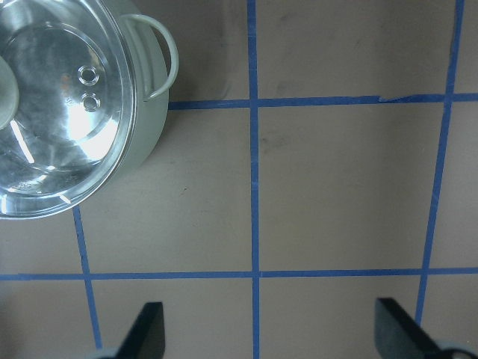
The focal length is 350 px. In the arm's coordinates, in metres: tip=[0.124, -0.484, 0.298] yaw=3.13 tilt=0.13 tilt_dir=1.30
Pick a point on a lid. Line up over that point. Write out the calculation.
Lid: at (65, 137)
Spot straight below the gripper: (258, 173)
Error right in the image ≈ -0.221 m
Error up in the image ≈ 0.055 m
Image right, in the arm's axes = (cos(yaw), sin(yaw)) = (cos(3.13), sin(3.13)) = (-1.000, 0.012)
Image up, in the arm's axes = (-sin(yaw), cos(yaw)) = (-0.012, -1.000)
Move = error right × image right + error up × image up = -0.221 × (-1.000, 0.012) + 0.055 × (-0.012, -1.000) = (0.220, -0.058) m
New position = tip + move = (0.124, -0.484) + (0.220, -0.058) = (0.344, -0.542) m
Length of the move = √(0.220² + (-0.058)²) = 0.228 m
Lined up before moving (within 0.02 m)? 0.228 ≥ 0.02, so no
